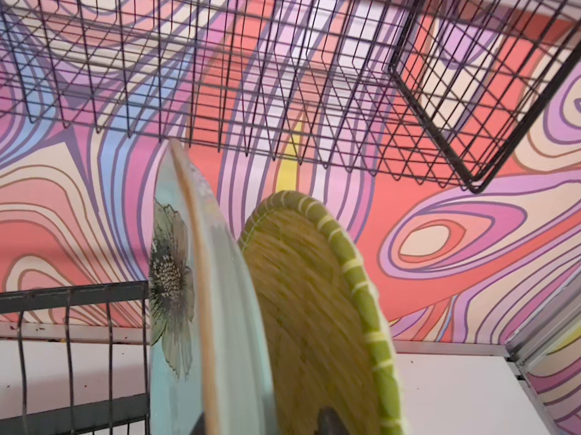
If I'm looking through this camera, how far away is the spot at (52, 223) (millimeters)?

about 389 mm

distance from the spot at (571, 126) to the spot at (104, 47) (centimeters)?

about 47.6 cm

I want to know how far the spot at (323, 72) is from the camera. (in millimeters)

about 340 mm

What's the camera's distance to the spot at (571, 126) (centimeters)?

about 41.0 cm

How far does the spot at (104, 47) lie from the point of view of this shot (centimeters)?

about 30.0 cm

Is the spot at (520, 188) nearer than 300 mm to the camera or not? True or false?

false

